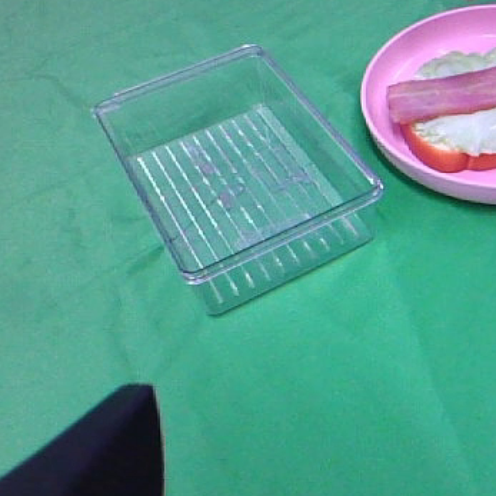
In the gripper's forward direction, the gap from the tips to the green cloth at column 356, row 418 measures 0.226 m.
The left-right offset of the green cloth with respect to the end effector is 0.006 m to the right.
